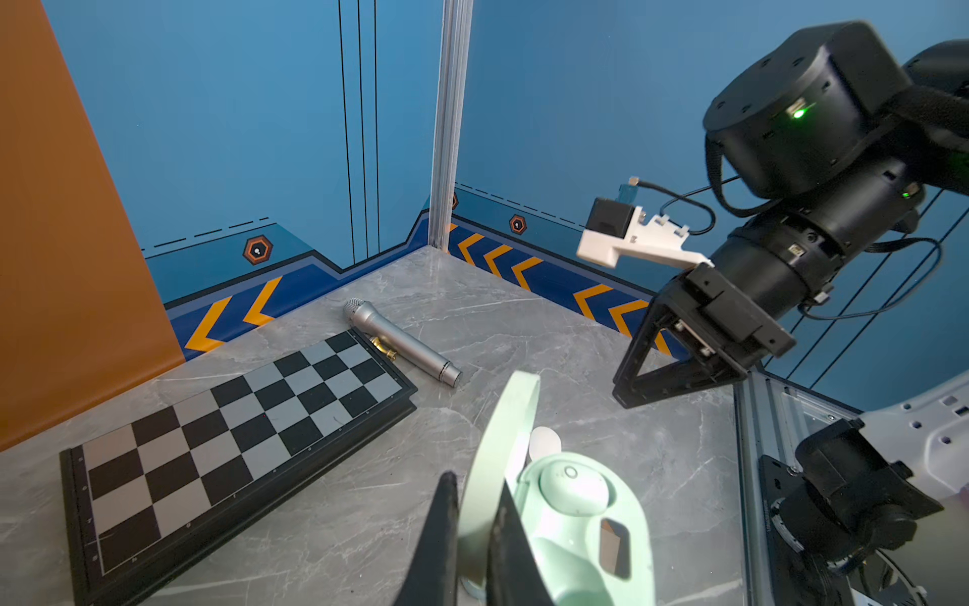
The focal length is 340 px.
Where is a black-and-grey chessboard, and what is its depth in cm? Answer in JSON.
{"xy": [183, 476], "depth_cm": 33.0}
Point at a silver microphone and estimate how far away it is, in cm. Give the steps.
Location: (361, 312)
Opposite edges: (345, 303), (459, 377)
Apparent span = √((459 - 345)² + (377 - 303)²) = 136 px
Physical span ≈ 22.8 cm
Depth = focal length · physical span / apparent span = 340 · 22.8 / 136 = 57.0 cm
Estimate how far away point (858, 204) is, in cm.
19.7
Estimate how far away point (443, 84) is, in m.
0.742
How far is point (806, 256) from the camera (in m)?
0.208
